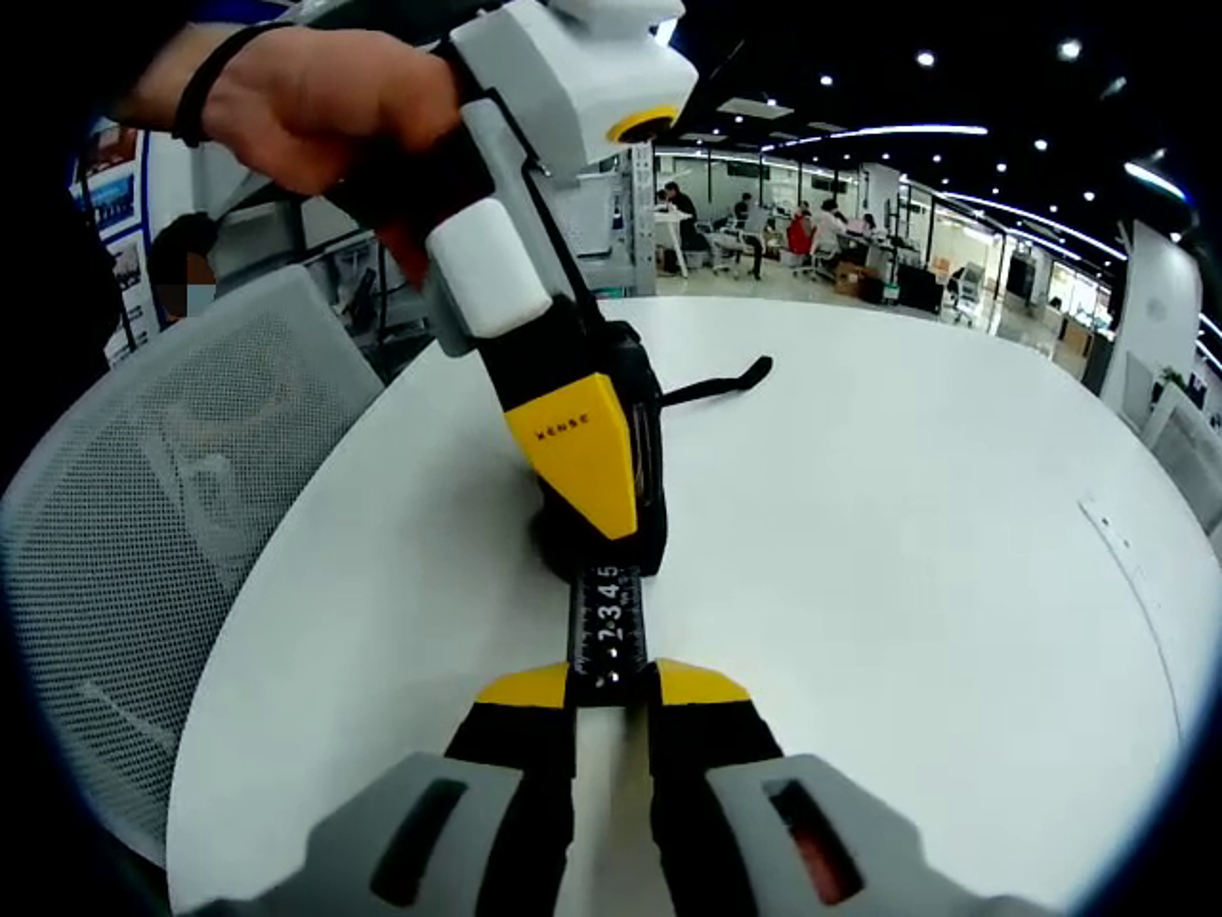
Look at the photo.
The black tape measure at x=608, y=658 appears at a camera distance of 11cm.
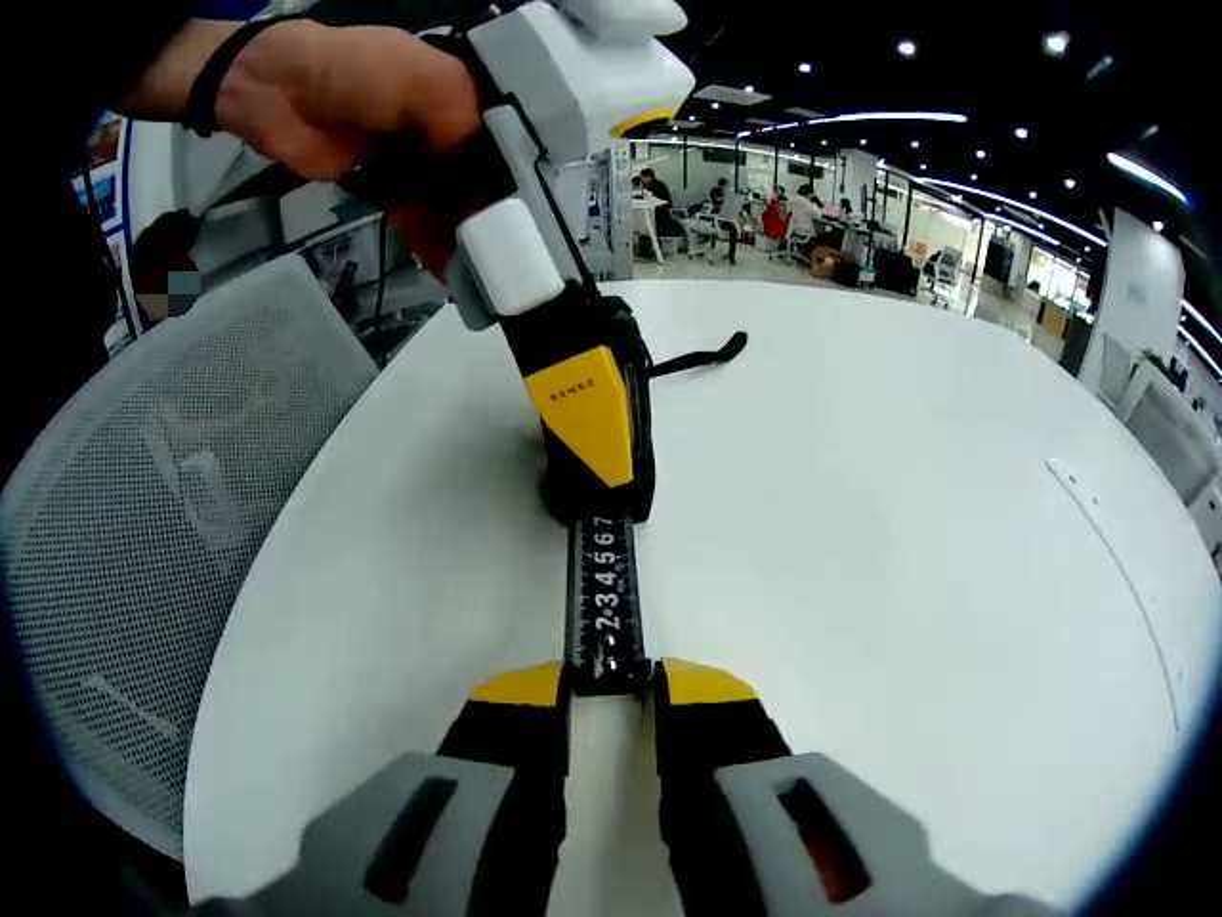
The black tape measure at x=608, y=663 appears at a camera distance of 11cm.
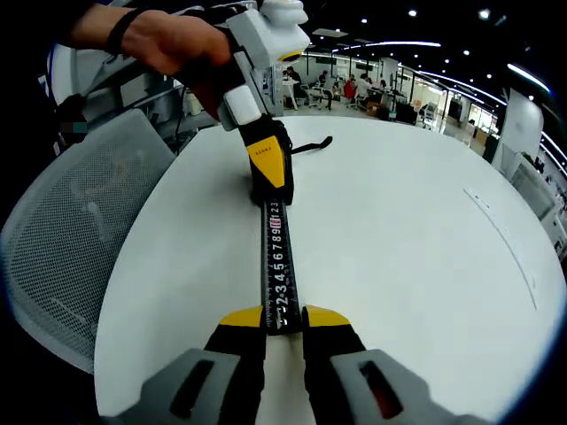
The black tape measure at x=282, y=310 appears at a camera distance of 11cm.
